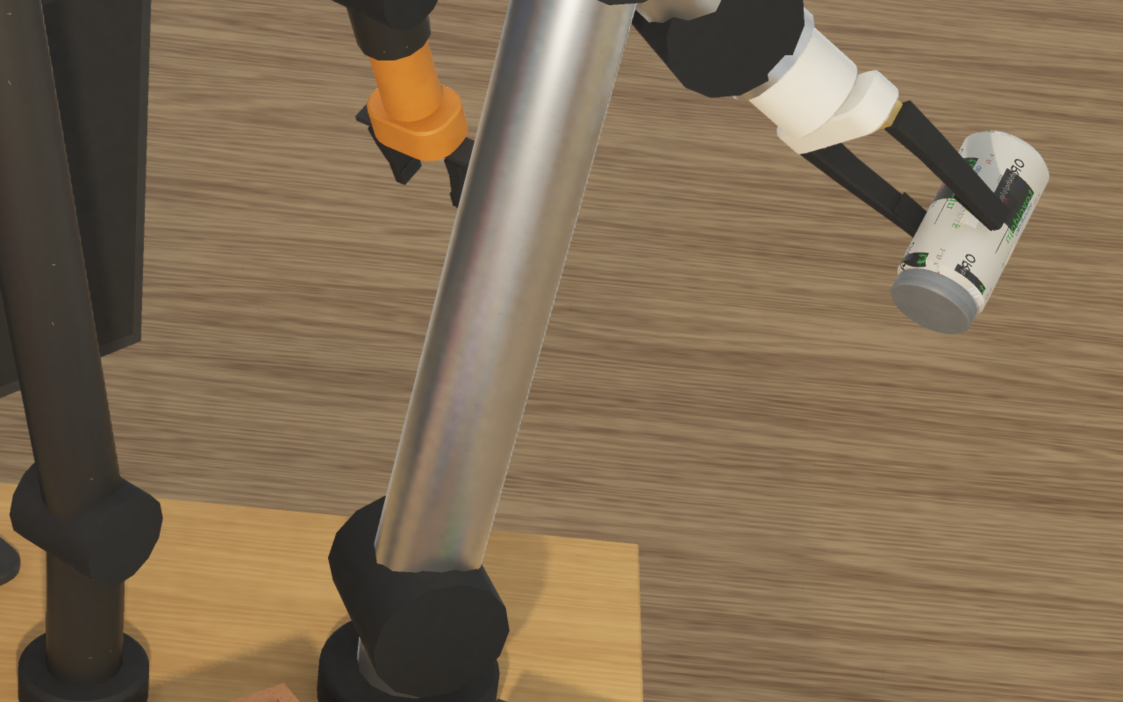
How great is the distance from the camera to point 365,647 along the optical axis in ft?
6.070

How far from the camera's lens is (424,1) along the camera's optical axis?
181.5cm

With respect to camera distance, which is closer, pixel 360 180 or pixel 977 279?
pixel 977 279

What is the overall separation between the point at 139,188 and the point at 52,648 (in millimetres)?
385

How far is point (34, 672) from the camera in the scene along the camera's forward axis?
1.858 meters

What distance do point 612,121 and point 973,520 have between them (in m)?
1.152

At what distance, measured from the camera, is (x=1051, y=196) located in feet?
14.054

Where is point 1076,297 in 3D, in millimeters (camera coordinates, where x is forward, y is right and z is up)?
(4014, 811, 83)

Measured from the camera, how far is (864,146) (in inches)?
171.51

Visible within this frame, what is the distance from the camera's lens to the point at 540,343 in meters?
1.755

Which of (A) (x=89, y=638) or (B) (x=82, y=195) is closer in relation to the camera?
(A) (x=89, y=638)

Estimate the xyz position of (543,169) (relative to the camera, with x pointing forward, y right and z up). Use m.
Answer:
(1.660, -0.012, 0.118)

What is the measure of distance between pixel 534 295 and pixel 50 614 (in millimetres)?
431

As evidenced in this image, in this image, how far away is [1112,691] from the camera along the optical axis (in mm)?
3208

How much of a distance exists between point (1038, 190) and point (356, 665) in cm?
61.5

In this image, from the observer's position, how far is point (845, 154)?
1880mm

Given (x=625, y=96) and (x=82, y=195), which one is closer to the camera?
(x=82, y=195)
